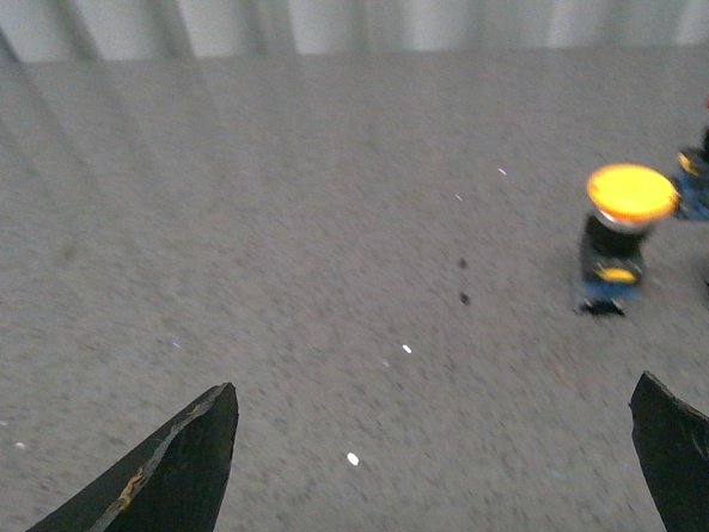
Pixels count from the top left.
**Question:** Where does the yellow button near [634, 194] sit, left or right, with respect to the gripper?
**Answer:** Right

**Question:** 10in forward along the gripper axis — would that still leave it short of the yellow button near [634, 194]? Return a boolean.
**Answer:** False

